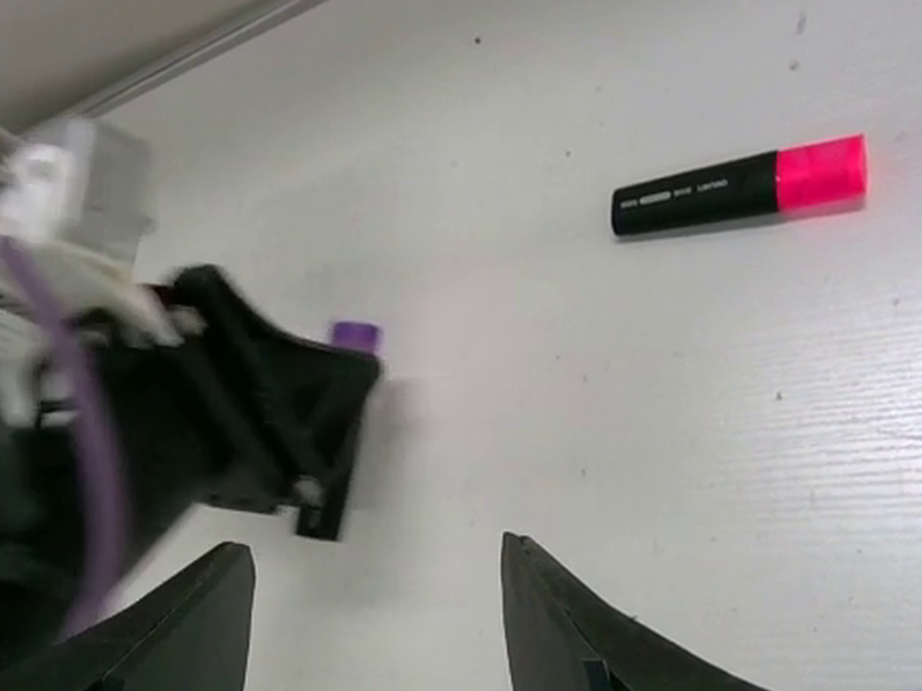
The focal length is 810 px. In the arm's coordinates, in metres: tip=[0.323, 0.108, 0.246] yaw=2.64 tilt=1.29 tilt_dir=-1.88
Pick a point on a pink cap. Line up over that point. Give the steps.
Pink cap: pixel (824, 170)
Where the gripper would land: (695, 657)
Gap right in the picture ≈ 0.083 m
Gap up in the picture ≈ 0.184 m
Picture right, in the arm's axes = (cos(yaw), sin(yaw)) = (cos(2.64), sin(2.64)) = (-0.877, 0.481)
Picture up, in the arm's axes = (-sin(yaw), cos(yaw)) = (-0.481, -0.877)
Move = gap right × picture right + gap up × picture up = 0.083 × (-0.877, 0.481) + 0.184 × (-0.481, -0.877) = (-0.161, -0.121) m
New position = tip + move = (0.323, 0.108) + (-0.161, -0.121) = (0.162, -0.013) m
Length of the move = √((-0.161)² + (-0.121)²) = 0.201 m
Lined up before the move (within 0.02 m)? 0.201 ≥ 0.02, so no
